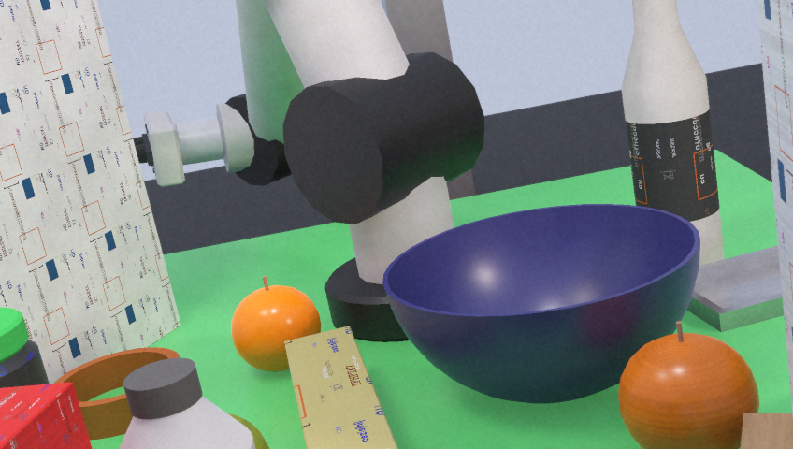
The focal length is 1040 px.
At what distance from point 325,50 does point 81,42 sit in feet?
0.62

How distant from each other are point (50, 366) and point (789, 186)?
0.54 m

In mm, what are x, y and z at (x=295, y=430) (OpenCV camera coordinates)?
(-62, 126, 639)

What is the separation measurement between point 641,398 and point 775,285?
0.25 meters

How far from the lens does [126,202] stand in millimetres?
810

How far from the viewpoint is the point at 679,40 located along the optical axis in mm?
731

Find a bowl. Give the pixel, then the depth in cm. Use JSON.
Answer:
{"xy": [541, 279], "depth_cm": 71.4}

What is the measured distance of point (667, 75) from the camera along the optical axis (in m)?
0.73

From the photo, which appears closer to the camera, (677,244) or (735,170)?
(677,244)

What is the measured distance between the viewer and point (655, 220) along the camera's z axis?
2.185ft

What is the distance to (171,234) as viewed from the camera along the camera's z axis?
390.9 cm

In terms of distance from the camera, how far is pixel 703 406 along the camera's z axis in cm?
48.9

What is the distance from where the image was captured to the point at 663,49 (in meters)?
0.73

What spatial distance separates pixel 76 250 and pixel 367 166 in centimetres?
23.0

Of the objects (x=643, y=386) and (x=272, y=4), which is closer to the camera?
(x=643, y=386)

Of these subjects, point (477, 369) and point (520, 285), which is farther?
point (520, 285)

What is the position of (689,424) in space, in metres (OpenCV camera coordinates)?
(0.138, 0.094, 0.490)

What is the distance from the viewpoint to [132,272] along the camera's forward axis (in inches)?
32.03
